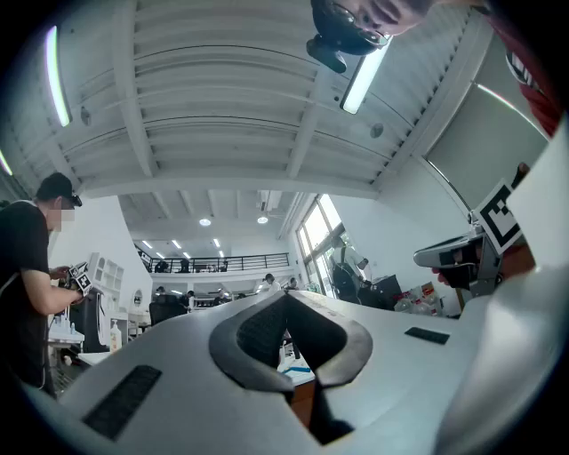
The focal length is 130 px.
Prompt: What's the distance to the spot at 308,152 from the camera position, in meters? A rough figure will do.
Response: 1.79 meters

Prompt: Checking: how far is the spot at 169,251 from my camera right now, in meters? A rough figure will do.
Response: 6.26 meters

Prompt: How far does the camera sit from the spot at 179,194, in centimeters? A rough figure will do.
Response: 555 centimeters

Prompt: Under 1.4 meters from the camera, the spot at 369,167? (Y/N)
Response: N

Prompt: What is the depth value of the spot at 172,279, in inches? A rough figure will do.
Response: 208 inches

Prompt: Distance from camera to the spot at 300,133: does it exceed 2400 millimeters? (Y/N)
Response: N

